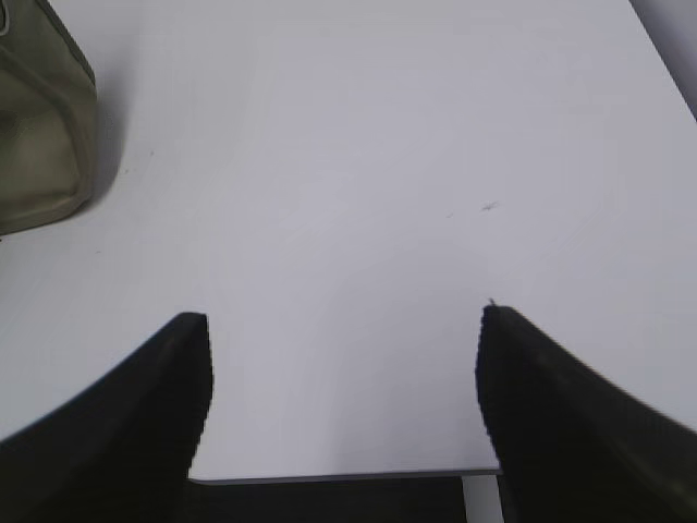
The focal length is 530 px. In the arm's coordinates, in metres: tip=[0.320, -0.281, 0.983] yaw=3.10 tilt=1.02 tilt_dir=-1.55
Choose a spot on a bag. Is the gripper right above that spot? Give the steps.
Bag: pixel (47, 76)
Where the gripper would land: (377, 495)
Gap right in the image ≈ -0.195 m
Gap up in the image ≈ 0.234 m
Image right, in the arm's axes = (cos(yaw), sin(yaw)) = (cos(3.10), sin(3.10)) = (-0.999, 0.042)
Image up, in the arm's axes = (-sin(yaw), cos(yaw)) = (-0.042, -0.999)
Move = gap right × image right + gap up × image up = -0.195 × (-0.999, 0.042) + 0.234 × (-0.042, -0.999) = (0.185, -0.242) m
Target = tip + move = (0.320, -0.281) + (0.185, -0.242) = (0.505, -0.523) m
Distance to move = √(0.185² + (-0.242)²) = 0.305 m
Lined up (within 0.02 m)? 0.305 ≥ 0.02, so no
